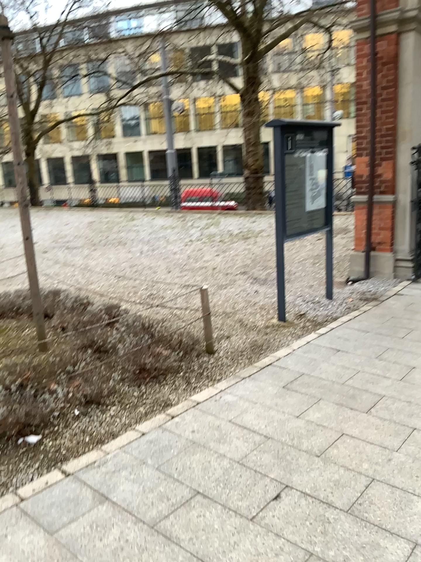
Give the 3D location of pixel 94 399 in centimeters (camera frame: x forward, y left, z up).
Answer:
(317, 78, -85)

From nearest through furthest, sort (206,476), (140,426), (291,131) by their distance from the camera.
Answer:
(206,476)
(140,426)
(291,131)

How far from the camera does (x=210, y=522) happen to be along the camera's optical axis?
195 cm

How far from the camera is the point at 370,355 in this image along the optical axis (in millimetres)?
3732

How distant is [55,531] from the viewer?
196 cm

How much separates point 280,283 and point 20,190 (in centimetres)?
253

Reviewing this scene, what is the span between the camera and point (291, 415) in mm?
2852

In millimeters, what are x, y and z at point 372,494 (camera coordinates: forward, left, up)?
(2131, -746, -1000)

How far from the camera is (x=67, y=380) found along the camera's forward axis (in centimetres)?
319

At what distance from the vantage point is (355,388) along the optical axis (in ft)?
10.4

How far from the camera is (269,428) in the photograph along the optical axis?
271 centimetres

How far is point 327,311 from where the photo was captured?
494 centimetres

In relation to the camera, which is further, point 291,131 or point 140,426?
point 291,131

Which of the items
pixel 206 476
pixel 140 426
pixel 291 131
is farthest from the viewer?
pixel 291 131

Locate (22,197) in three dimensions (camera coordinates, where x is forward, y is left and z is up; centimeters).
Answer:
(361, 145, 60)

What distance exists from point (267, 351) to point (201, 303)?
0.70 metres

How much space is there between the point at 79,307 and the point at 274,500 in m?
2.89

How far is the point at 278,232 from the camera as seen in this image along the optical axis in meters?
4.65

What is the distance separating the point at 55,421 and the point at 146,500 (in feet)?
3.18

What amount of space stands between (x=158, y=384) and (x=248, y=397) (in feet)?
2.28

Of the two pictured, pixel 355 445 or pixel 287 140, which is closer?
pixel 355 445

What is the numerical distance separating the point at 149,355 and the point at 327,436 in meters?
1.52
